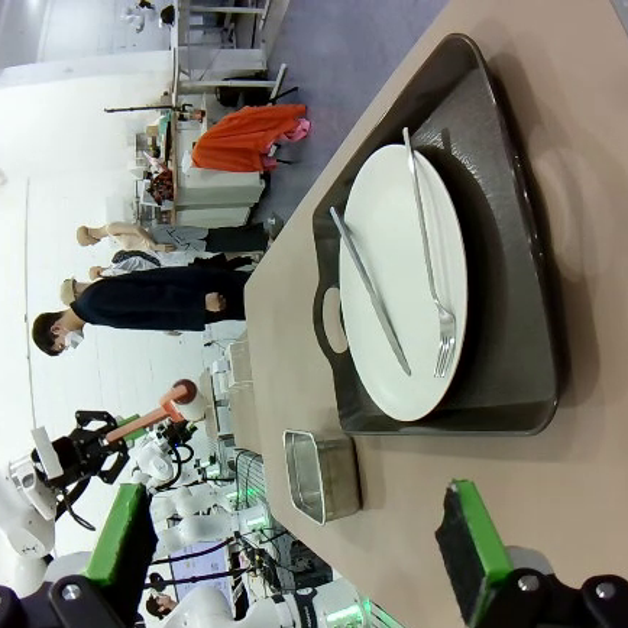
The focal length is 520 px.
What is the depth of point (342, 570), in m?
0.784
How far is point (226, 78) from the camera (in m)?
3.797
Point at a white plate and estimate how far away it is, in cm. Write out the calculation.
Location: (381, 216)
Opposite edges: (403, 148), (403, 420)
Apparent size = 420 - 148 = 272 px
True size ≈ 25.3 cm
Depth = focal length · true size / apparent size = 520 · 25.3 / 272 = 48.4 cm
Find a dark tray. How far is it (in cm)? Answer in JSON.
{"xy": [502, 391], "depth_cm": 37.6}
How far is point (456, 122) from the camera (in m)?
0.385
